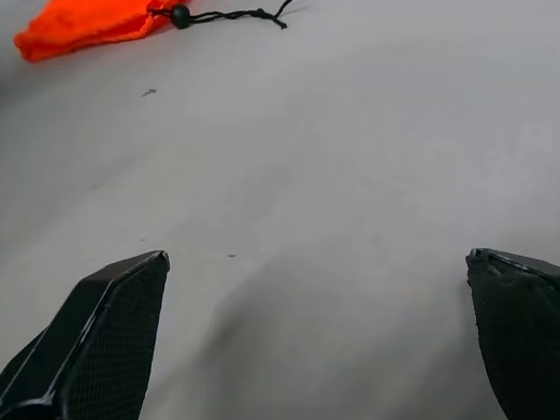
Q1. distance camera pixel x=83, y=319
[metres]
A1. 0.065 m.

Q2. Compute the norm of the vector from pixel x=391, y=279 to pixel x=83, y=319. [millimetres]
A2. 84 mm.

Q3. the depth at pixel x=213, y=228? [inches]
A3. 6.0 in.

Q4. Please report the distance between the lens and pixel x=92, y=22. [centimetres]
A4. 32.8 cm.

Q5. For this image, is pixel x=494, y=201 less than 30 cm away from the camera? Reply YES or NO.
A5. YES.

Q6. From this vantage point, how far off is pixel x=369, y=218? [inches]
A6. 5.4 in.

